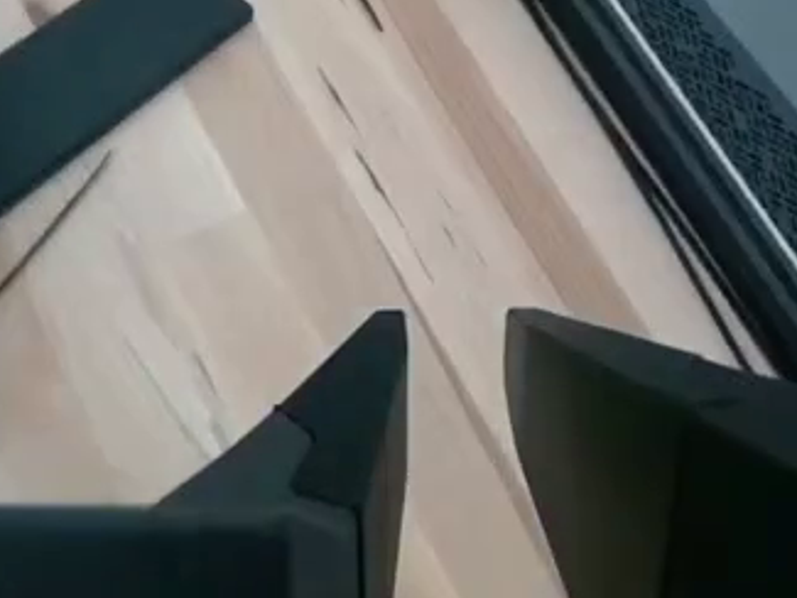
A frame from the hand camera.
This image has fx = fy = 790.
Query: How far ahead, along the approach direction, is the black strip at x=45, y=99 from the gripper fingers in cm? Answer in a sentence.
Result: Projected onto the approach axis, the distance from the fingertips to the black strip at x=45, y=99 comes to 21.4 cm.
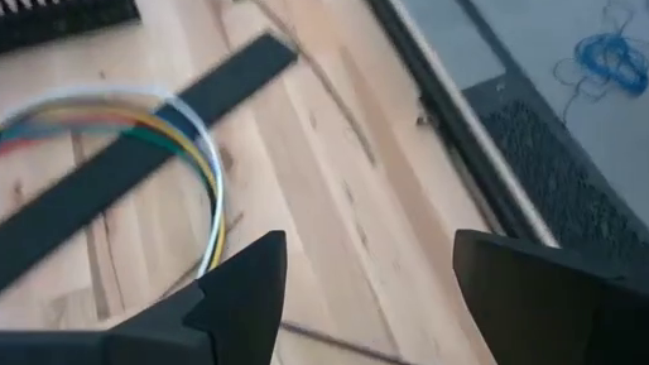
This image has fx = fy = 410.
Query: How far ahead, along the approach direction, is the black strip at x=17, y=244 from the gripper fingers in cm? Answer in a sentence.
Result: Projected onto the approach axis, the distance from the fingertips to the black strip at x=17, y=244 comes to 20.5 cm.
